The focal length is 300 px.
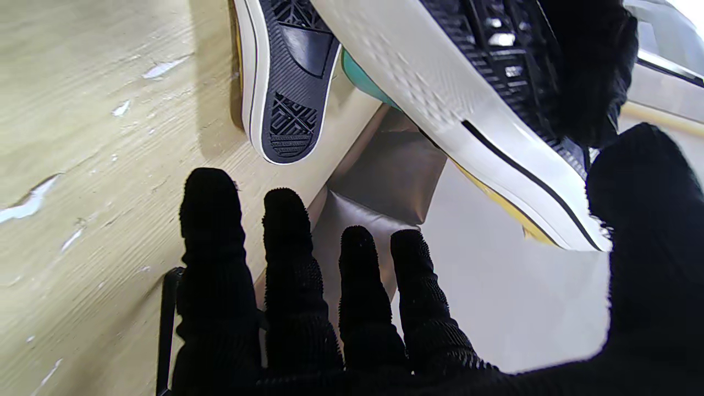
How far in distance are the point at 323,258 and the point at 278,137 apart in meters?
0.312

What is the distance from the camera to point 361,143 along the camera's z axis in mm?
686

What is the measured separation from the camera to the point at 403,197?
24.06 inches

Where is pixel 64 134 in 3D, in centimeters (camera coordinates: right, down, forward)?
(-15.8, -3.2, 15.8)

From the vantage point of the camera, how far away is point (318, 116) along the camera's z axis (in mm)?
285

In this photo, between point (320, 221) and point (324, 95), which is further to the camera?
point (320, 221)

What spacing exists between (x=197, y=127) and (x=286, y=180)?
0.213m

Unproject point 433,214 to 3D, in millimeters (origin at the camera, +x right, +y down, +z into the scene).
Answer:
(146, 37, 594)

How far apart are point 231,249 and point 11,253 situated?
0.162 m

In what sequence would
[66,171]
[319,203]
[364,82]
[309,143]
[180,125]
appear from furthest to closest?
[319,203]
[364,82]
[309,143]
[180,125]
[66,171]

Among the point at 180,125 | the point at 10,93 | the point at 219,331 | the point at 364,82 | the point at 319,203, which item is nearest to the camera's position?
the point at 219,331

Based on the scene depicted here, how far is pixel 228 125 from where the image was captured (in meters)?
0.282

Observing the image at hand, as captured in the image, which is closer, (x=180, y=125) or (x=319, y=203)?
(x=180, y=125)

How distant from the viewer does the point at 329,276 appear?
1.713 feet

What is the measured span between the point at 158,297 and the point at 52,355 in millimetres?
87

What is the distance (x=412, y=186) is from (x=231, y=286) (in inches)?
22.09

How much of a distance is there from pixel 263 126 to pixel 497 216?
0.495 m

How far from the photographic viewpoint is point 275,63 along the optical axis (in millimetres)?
231

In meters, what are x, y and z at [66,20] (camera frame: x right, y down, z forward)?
(-0.138, -0.082, 0.139)

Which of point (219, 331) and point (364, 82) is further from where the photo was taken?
point (364, 82)

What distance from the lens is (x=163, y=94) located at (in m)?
0.204

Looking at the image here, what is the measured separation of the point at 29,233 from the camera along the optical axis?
0.161m

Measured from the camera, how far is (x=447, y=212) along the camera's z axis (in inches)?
23.44
